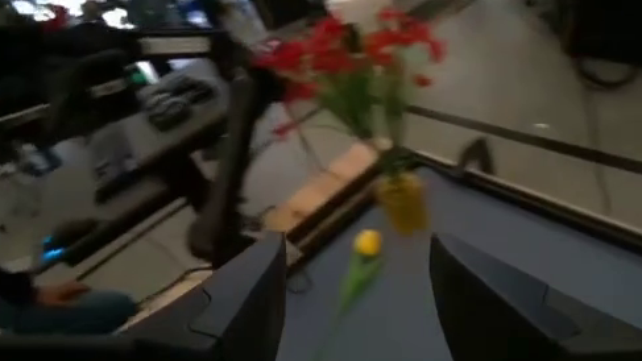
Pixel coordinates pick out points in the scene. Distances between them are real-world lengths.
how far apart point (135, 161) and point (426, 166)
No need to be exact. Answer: 74 centimetres.
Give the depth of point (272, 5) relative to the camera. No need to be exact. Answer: 468 centimetres.
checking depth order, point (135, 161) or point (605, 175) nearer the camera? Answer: Point (135, 161).
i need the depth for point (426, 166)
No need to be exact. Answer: 80 centimetres.
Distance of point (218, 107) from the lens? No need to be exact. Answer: 106 centimetres.
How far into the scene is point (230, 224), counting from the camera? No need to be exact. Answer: 65 centimetres.
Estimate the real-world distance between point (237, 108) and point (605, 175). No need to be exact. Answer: 165 centimetres.
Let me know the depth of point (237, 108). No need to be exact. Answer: 66 centimetres.
